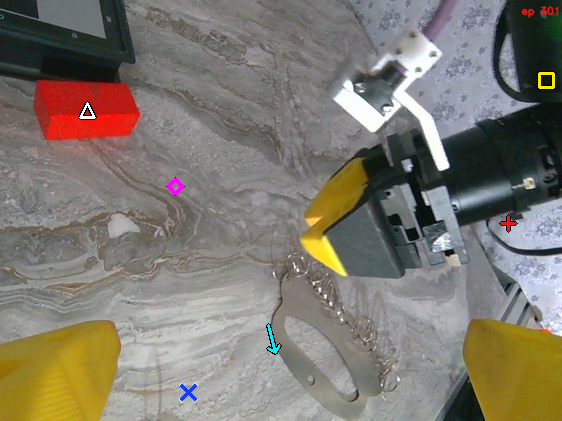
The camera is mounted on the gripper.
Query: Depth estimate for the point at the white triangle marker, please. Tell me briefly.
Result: That's 236 mm.
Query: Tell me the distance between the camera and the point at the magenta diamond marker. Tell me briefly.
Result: Its depth is about 287 mm.
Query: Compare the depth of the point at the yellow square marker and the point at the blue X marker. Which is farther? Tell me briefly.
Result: Looks like the point at the blue X marker.
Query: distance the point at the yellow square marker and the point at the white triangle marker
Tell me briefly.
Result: roughly 271 mm
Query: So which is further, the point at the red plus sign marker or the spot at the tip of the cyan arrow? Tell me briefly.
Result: It's the point at the red plus sign marker.
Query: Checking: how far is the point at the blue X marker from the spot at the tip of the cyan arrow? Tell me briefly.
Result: Roughly 78 mm in a straight line.
